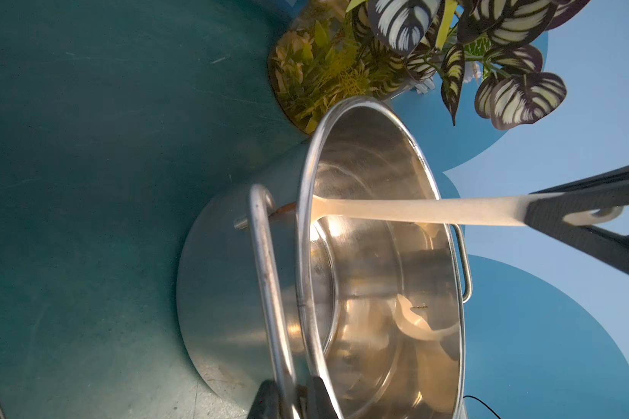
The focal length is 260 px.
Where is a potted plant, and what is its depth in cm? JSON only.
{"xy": [404, 34], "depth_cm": 19.9}
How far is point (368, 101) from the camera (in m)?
0.179
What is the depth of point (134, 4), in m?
0.242
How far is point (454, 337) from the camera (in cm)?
26.8
